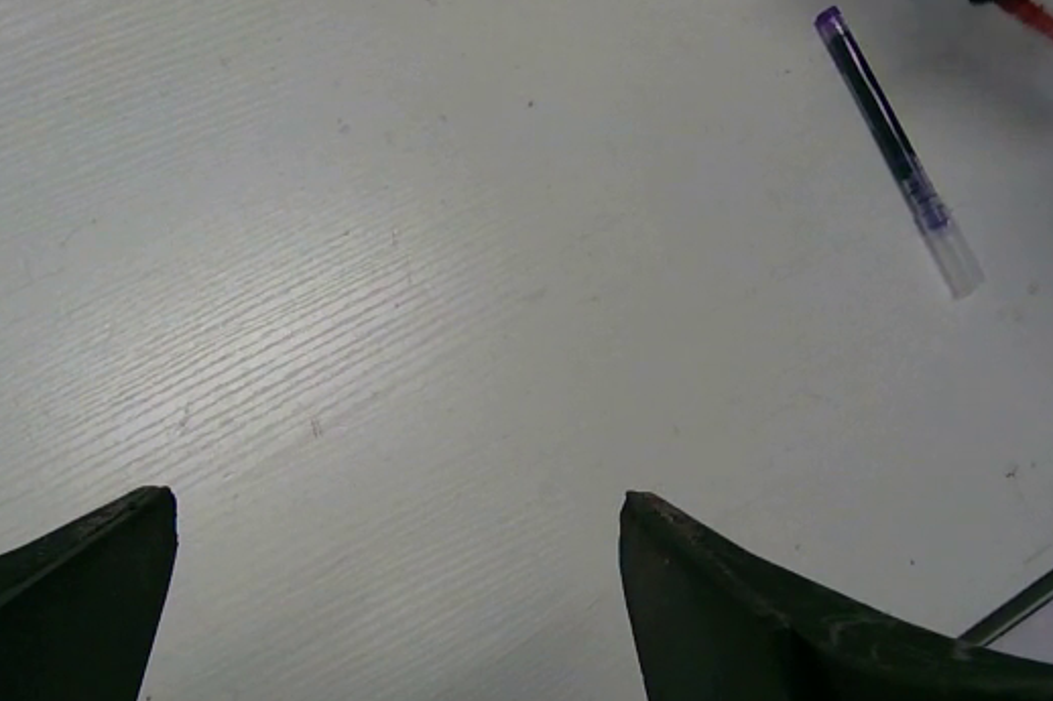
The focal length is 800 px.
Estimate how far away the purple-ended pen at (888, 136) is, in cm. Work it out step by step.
Real size ≈ 14.3 cm
Opposite edges: (821, 12), (972, 291)
Apparent size = sqrt((972 - 821)^2 + (291 - 12)^2) = 317 px
Depth = focal length * real size / apparent size = 800 * 14.3 / 317 = 36.1 cm
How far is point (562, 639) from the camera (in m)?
0.30
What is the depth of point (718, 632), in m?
0.10
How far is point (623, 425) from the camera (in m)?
0.32
